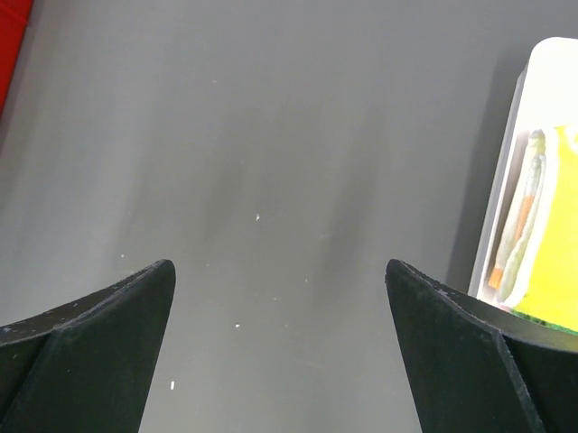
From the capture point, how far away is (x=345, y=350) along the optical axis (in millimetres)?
313

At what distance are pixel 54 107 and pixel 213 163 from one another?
0.229 metres

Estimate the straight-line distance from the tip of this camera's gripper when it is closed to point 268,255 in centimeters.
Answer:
19.3

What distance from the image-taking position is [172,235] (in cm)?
36.7

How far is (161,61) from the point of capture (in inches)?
15.75

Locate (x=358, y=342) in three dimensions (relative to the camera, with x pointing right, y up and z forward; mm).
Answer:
(62, -109, 311)

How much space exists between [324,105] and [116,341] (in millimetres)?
303

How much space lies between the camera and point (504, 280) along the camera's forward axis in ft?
0.771

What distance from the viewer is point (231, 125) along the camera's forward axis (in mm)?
369

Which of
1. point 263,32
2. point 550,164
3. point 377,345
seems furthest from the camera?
point 263,32

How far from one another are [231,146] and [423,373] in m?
0.302

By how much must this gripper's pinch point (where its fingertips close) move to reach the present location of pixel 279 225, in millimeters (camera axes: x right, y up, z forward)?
(-5, 14, 193)

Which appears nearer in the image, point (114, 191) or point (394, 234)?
point (394, 234)

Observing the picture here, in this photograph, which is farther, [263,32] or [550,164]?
[263,32]

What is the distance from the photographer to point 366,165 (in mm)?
331

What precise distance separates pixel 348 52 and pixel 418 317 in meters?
0.309

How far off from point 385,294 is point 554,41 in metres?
0.237

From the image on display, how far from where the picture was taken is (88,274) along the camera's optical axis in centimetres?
38.3

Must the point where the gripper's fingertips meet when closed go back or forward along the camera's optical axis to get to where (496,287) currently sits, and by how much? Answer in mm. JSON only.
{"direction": "forward", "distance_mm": 100}

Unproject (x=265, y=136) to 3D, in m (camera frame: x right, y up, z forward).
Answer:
(-0.023, 0.084, 0.358)

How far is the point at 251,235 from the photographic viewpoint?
347mm

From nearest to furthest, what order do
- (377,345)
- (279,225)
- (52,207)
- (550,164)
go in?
(550,164), (377,345), (279,225), (52,207)

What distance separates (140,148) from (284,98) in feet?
0.553

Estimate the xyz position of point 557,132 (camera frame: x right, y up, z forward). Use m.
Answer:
(0.170, 0.055, 0.221)

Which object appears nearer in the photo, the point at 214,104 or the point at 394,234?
the point at 394,234

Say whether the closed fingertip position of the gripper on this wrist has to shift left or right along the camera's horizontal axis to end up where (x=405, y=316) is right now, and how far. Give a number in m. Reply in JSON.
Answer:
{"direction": "right", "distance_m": 0.045}

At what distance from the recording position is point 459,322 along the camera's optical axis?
0.287 feet
